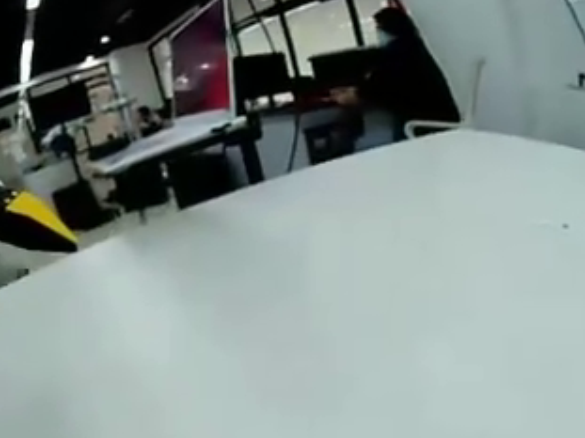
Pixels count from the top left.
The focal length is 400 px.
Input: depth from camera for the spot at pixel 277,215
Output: 514 millimetres
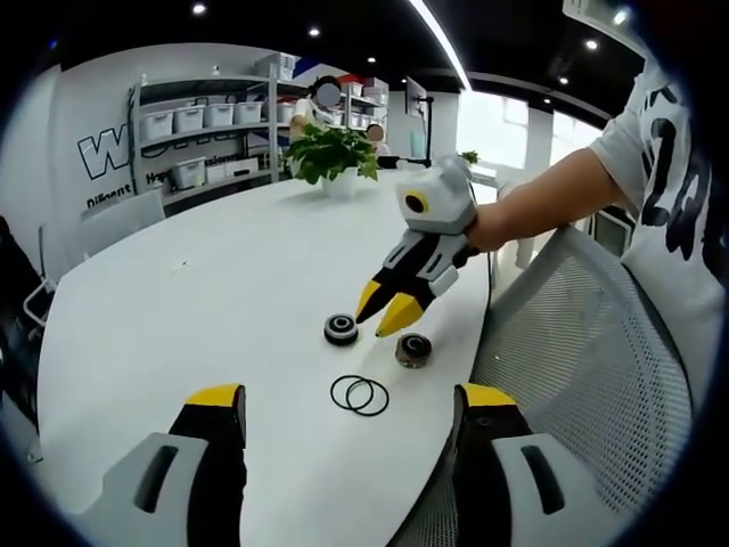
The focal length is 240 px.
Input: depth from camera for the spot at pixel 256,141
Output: 2484 millimetres
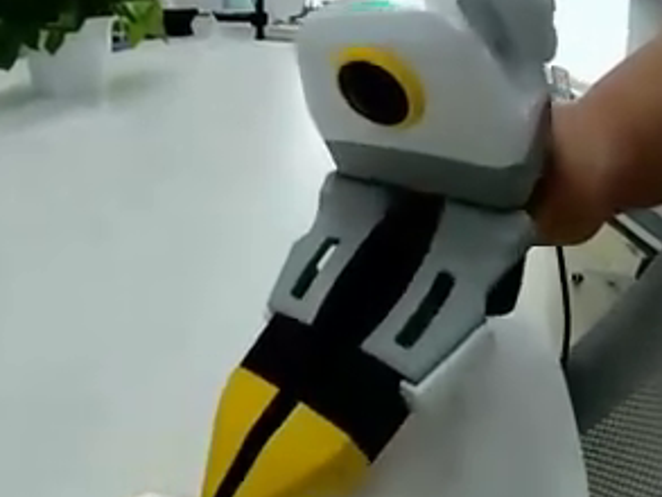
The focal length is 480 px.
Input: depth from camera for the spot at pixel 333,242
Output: 170 millimetres
